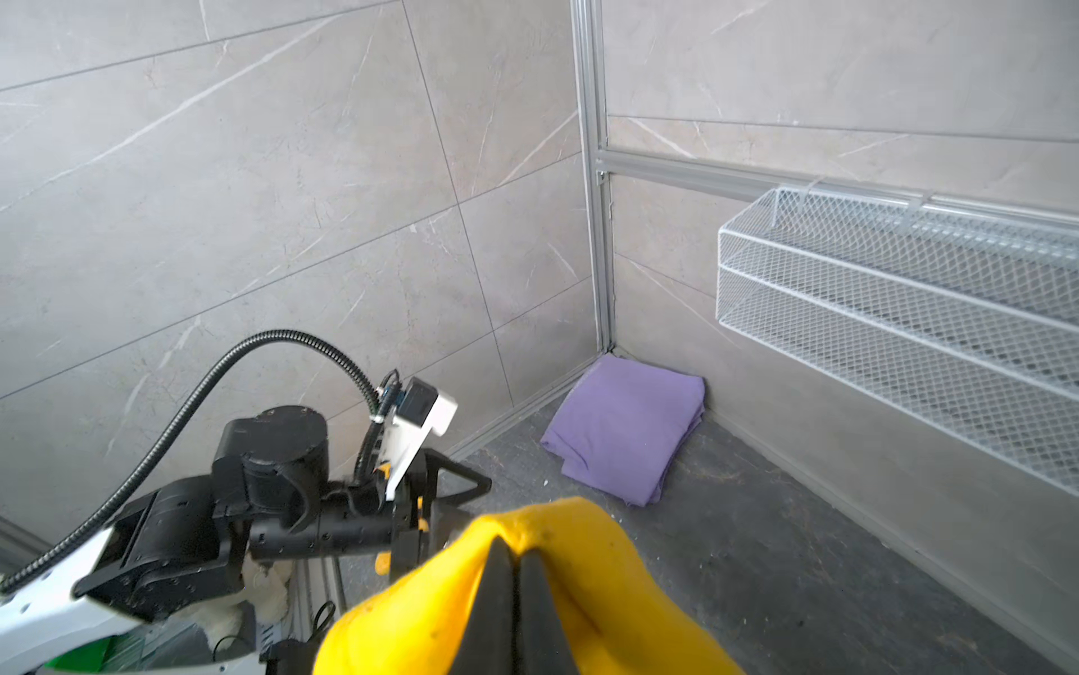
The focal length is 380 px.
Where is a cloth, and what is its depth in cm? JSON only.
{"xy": [631, 411], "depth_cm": 72.6}
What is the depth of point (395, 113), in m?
0.537
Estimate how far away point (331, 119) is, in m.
0.505
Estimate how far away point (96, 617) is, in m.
0.264
